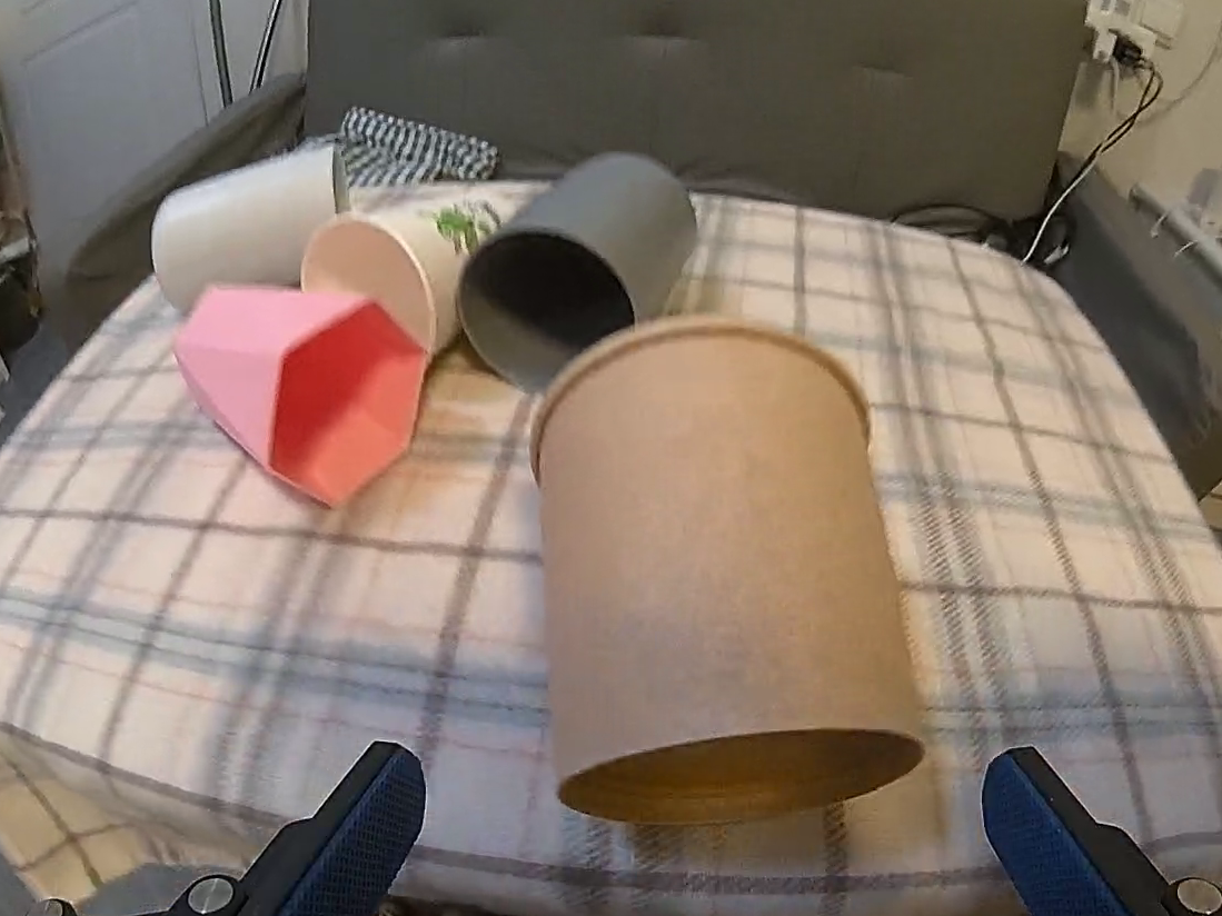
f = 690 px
If a reach ended at the brown paper cup at column 728, row 660 instead of the pink hexagonal cup at column 309, row 379, which way must the arm go to fix it, left or right?
Answer: left
If objects were handed over in order from the top of the image to the bottom, which of the pink hexagonal cup at column 309, row 379 or the brown paper cup at column 728, row 660 would be handed over first?
Answer: the pink hexagonal cup
If I pad the canvas so the pink hexagonal cup at column 309, row 379 ends up centred, which side needs the extra padding, right or left?
Answer: left
If a depth image from this camera shows near things brighter, would the brown paper cup at column 728, row 660 appear brighter than the pink hexagonal cup at column 309, row 379?
Answer: yes
